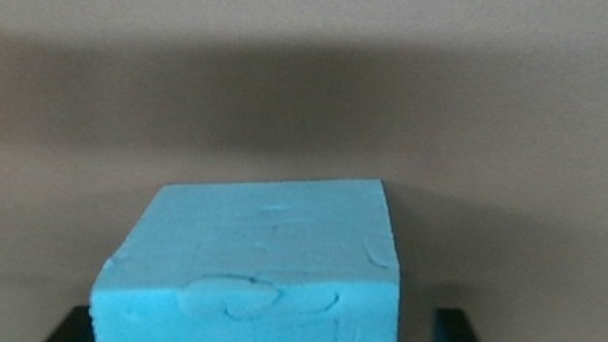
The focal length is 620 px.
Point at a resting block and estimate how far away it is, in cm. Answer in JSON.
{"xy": [245, 306], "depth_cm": 11.8}
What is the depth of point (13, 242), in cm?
17.9
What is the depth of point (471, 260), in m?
0.176
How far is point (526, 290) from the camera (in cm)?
17.7
